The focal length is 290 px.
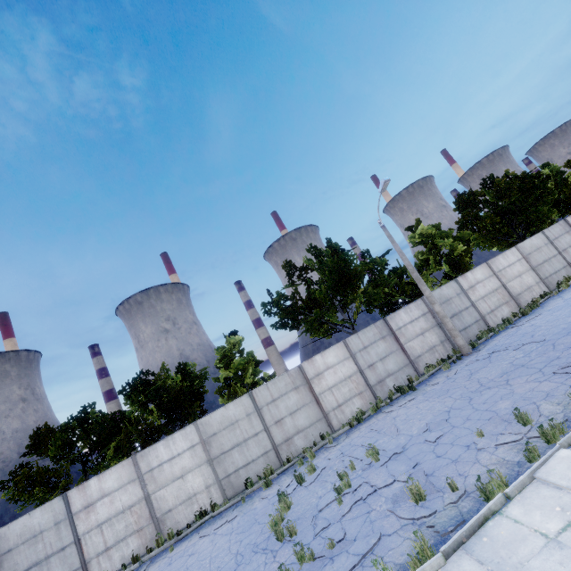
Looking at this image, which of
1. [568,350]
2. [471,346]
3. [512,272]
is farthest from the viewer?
[512,272]

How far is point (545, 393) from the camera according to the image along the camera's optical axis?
8094 mm

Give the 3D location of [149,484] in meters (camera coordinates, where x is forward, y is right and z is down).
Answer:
(12.72, -6.06, 8.88)

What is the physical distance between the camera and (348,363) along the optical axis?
15656 mm

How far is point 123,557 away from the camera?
11.8 meters

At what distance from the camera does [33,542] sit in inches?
456

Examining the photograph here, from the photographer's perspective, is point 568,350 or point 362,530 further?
point 568,350

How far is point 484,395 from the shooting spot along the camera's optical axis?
389 inches

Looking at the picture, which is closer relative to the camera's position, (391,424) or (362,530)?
(362,530)

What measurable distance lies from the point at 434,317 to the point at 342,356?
6.31 metres

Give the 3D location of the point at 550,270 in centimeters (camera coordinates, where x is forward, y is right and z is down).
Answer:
(1958, 1814, -101)

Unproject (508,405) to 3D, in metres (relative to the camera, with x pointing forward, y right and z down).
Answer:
(8.49, 6.65, 3.57)

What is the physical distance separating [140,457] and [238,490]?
4.72 meters

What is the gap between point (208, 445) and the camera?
44.0 ft

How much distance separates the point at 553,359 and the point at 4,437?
109 meters

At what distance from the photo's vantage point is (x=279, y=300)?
800 inches

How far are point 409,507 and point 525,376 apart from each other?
253 inches

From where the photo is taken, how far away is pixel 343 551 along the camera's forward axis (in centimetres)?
630

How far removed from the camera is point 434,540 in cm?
537

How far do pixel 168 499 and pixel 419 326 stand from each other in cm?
1549

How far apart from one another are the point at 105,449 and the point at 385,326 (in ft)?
56.2

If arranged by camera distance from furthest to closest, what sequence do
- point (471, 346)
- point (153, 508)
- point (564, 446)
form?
point (471, 346)
point (153, 508)
point (564, 446)

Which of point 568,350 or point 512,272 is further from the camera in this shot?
point 512,272
